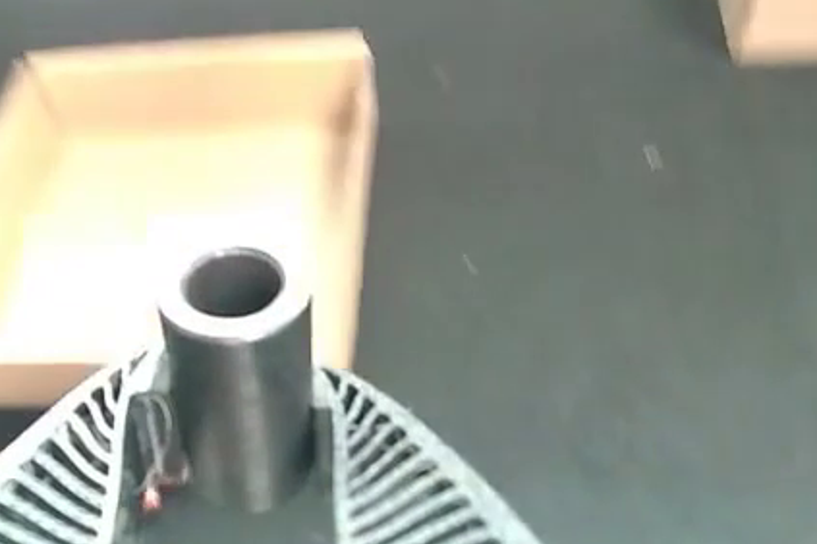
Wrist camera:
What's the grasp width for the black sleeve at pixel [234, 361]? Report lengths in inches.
0.7 inches.
